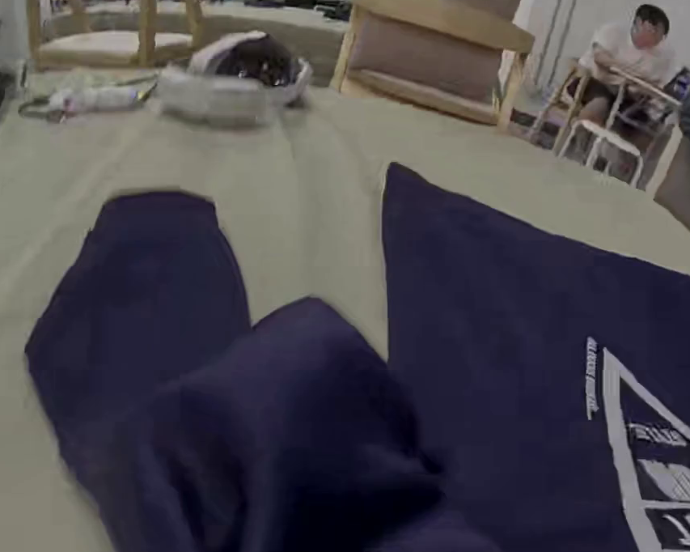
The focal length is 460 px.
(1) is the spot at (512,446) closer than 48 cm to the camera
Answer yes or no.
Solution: yes
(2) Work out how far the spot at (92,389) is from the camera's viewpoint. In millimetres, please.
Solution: 214 mm
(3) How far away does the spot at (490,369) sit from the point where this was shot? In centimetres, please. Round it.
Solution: 29 cm
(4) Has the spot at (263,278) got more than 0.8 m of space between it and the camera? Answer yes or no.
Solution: no
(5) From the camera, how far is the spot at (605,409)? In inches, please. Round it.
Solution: 11 in
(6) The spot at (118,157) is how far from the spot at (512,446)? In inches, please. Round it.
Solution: 18 in
